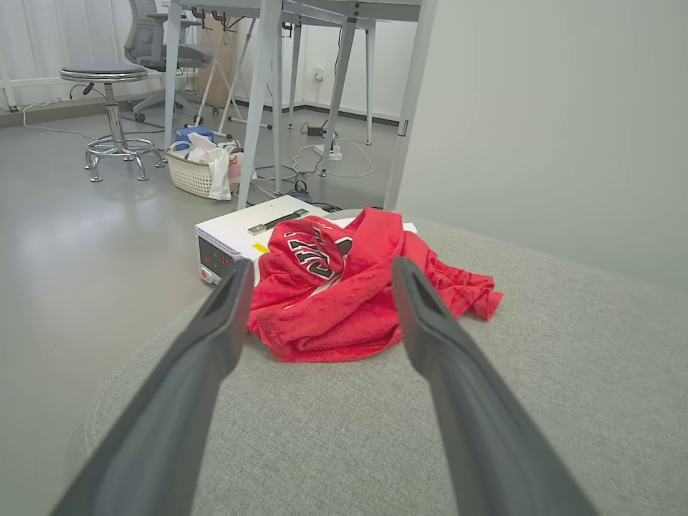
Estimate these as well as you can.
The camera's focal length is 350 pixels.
Tell me by how much the surface at <15, 474> is farther from the camera than the surface at <445, 403>. -> 1.4 feet.
What's the 3D distance the surface at <113, 143> to the surface at <172, 35>? -> 1.8 feet.
Give me the depth of the surface at <113, 143>. -> 4.8 feet.
depth check: the surface at <179, 170> beyond the surface at <503, 321>? -> Yes.
how much further back is the surface at <312, 54> compared to the surface at <172, 35> -> 5.0 feet.
